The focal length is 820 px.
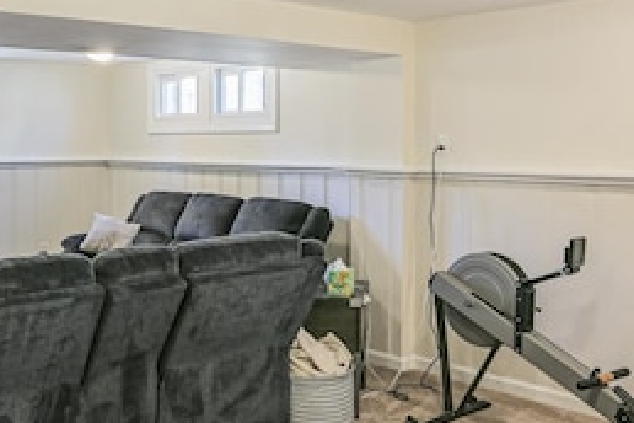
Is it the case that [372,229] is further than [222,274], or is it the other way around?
[372,229]

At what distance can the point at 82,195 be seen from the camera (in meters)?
8.07

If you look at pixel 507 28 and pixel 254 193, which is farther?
pixel 254 193

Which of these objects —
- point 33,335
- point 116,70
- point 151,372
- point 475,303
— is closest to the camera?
point 33,335

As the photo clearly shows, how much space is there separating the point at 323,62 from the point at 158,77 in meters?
2.65

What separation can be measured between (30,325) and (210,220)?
3332 mm

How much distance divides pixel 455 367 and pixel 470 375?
11 cm

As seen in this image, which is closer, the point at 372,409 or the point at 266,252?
the point at 266,252

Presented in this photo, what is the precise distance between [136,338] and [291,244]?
2.77 ft

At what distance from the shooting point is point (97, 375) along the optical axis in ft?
10.6

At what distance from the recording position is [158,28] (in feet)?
12.7

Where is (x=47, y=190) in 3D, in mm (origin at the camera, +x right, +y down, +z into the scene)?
(-2675, -204, 7816)

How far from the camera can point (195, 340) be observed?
352 cm

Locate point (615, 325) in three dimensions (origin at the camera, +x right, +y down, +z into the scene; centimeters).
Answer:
(151, 57, 455)

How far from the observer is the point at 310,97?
5.93m

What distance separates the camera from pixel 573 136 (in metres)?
4.63

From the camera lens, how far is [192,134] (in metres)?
7.10

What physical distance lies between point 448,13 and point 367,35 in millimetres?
485

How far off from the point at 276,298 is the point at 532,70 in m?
2.10

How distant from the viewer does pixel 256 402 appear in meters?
3.88

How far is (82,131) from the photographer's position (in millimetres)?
8014

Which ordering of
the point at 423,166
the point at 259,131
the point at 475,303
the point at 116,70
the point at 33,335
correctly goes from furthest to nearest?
the point at 116,70 → the point at 259,131 → the point at 423,166 → the point at 475,303 → the point at 33,335

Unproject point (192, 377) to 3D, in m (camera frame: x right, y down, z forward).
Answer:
(-0.55, 0.72, 3.60)
